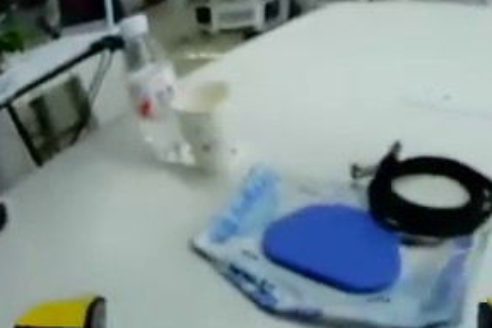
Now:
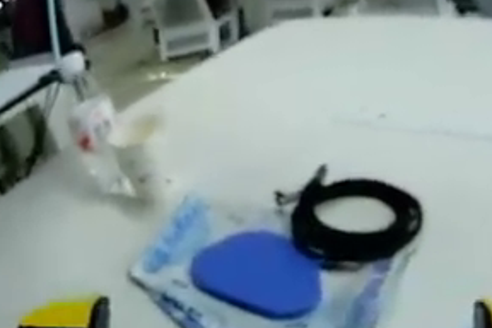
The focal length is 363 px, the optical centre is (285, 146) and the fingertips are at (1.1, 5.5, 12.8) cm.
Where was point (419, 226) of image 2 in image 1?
out of view
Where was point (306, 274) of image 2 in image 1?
[385, 248]
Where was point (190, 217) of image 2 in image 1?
[259, 188]
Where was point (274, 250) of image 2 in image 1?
[351, 223]
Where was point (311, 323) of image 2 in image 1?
[394, 298]
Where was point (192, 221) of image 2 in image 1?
[261, 192]
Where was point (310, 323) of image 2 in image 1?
[392, 298]
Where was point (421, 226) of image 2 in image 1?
out of view
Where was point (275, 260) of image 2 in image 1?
[353, 233]
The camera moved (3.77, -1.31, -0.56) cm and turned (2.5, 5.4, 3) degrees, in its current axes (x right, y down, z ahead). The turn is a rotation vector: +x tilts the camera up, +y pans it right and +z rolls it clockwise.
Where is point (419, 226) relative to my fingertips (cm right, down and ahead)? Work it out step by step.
In image 1: out of view, so can't triangulate
Depth by eye ≈ 26.7 cm
Right of the camera ≈ 10.6 cm
Down from the camera ≈ 6.3 cm
From the fingertips = (right, down, depth) - fingertips = (10.6, 6.3, 26.7) - (1.1, 5.5, 12.8) = (9.5, 0.8, 13.9) cm
Would the fingertips close on that exact spot? no
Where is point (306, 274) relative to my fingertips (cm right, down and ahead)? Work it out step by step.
In image 1: (385, 248)
Lens distortion: too large to triangulate
Depth by eye ≈ 25.3 cm
Right of the camera ≈ 1.6 cm
Down from the camera ≈ 9.4 cm
From the fingertips = (right, down, depth) - fingertips = (1.6, 9.4, 25.3) - (1.1, 5.5, 12.8) = (0.5, 3.9, 12.5) cm
Would the fingertips close on that exact spot? no
